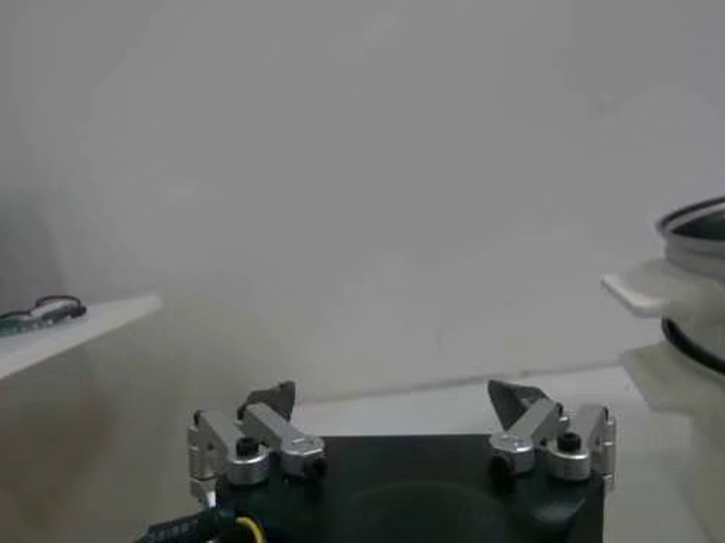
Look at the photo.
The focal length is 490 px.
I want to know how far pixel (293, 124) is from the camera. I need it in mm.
645 mm
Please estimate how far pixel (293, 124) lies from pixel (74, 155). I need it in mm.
339 mm
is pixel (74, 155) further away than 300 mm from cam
Yes
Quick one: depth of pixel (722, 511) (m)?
0.296 m
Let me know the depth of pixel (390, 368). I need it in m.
0.682 m
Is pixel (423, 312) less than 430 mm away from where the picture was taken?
No
